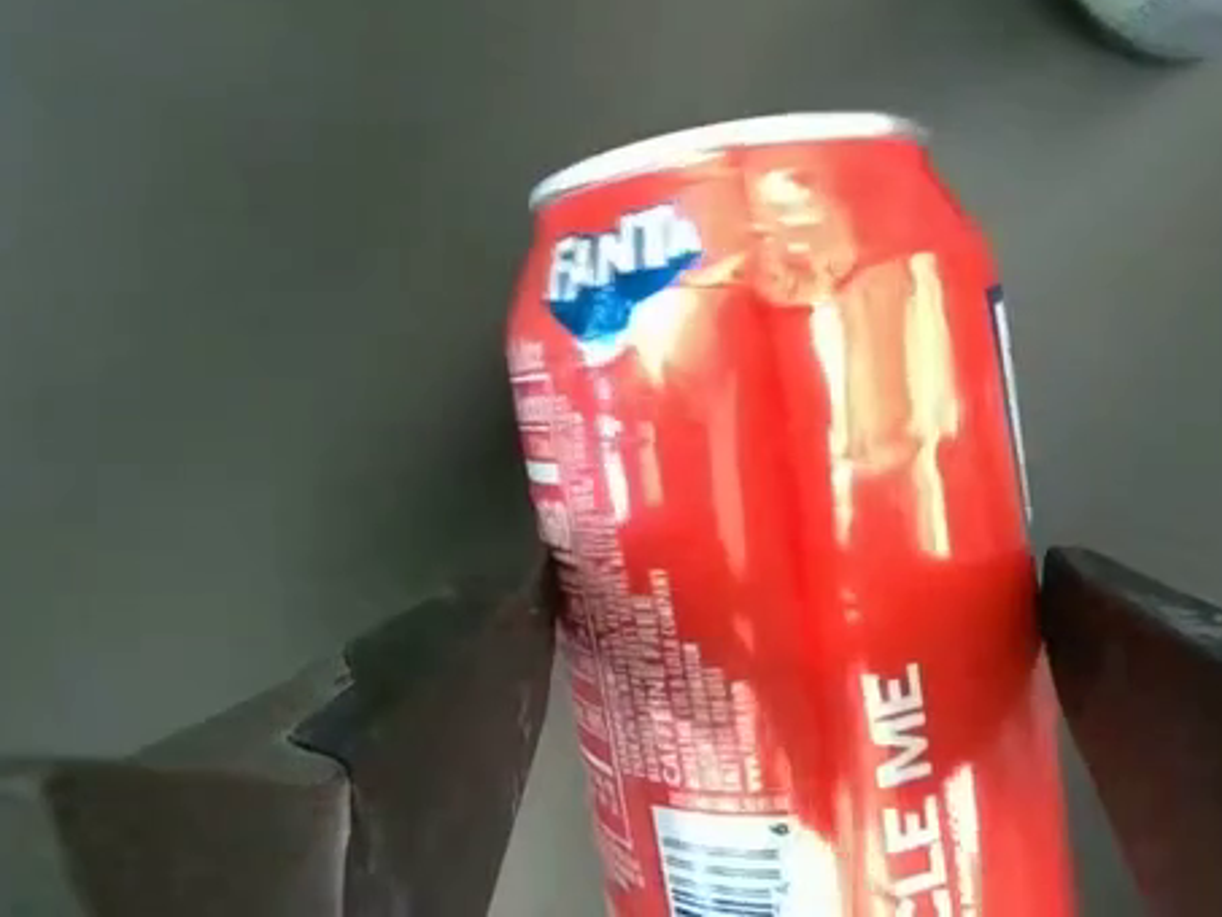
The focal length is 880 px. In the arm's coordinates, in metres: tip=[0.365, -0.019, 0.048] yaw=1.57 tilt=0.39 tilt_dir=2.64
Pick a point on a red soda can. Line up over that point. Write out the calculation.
Red soda can: pixel (767, 486)
Going straight down, the gripper lands at: (800, 586)
Offset right in the picture ≈ -0.010 m
Offset up in the picture ≈ 0.014 m
Picture right, in the arm's axes = (cos(yaw), sin(yaw)) = (cos(1.57), sin(1.57)) = (0.001, 1.000)
Picture up, in the arm's axes = (-sin(yaw), cos(yaw)) = (-1.000, 0.001)
Move = offset right × picture right + offset up × picture up = -0.010 × (0.001, 1.000) + 0.014 × (-1.000, 0.001) = (-0.014, -0.010) m
Target = tip + move = (0.365, -0.019) + (-0.014, -0.010) = (0.351, -0.029) m
Distance to move = √((-0.014)² + (-0.010)²) = 0.017 m
Lined up already (within 0.02 m)? 0.017 < 0.02, so yes
